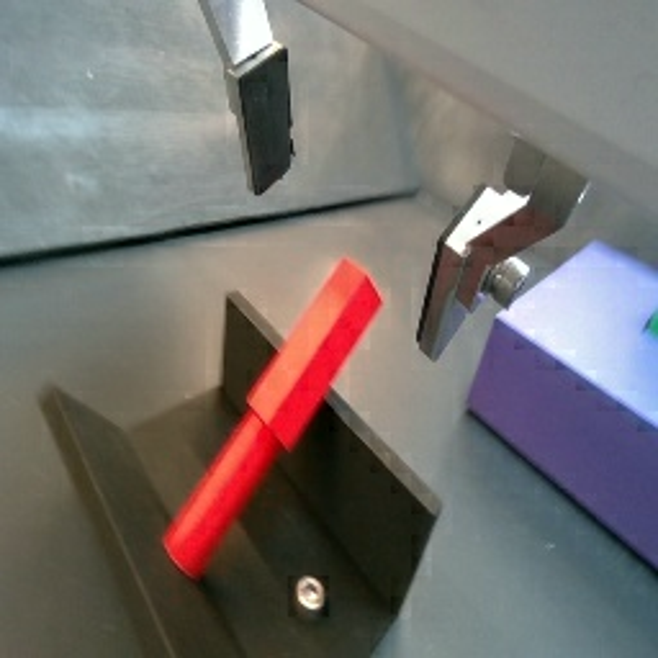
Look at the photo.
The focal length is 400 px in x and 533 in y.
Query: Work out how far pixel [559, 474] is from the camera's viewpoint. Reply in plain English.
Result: About 21.9 cm from the camera.
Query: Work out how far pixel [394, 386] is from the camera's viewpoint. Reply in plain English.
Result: About 25.7 cm from the camera.
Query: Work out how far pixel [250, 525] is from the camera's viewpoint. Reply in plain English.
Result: About 16.1 cm from the camera.
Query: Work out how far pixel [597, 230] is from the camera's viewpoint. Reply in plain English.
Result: About 44.0 cm from the camera.
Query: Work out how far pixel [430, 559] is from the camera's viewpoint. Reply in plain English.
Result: About 17.7 cm from the camera.
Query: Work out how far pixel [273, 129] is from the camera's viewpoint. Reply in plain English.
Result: About 15.5 cm from the camera.
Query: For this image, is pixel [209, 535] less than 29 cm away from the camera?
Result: Yes
